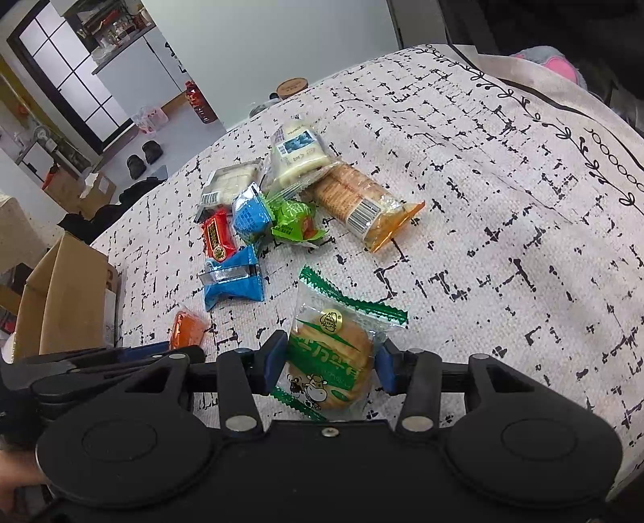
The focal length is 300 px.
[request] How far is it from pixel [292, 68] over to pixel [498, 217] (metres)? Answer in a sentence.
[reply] The 3D distance between pixel [292, 68] and pixel [498, 217] comes to 1.314 metres.
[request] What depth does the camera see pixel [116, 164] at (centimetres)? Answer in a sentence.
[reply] The range from the camera to pixel [116, 164] is 193.4 centimetres.
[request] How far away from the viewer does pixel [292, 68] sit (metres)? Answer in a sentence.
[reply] Seen from the camera, pixel [292, 68] lies at a depth of 1.134 metres.
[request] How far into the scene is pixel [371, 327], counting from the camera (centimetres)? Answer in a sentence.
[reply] Pixel [371, 327] sits 12.8 centimetres from the camera.
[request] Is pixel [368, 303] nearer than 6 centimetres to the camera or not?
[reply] No
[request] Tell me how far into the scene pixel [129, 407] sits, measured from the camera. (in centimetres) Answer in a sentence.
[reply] Pixel [129, 407] appears at a camera distance of 5.3 centimetres.
